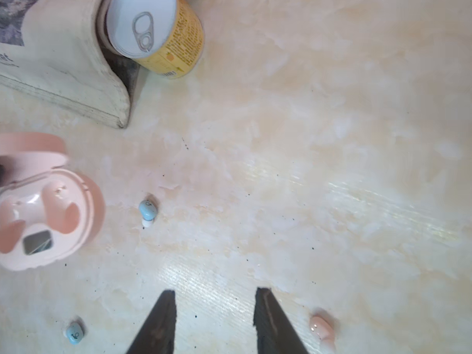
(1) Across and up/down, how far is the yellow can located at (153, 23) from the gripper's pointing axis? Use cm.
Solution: Move the gripper 5.5 cm left and 8.5 cm up.
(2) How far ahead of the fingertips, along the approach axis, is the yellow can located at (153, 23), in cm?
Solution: 19.1 cm along the approach axis.
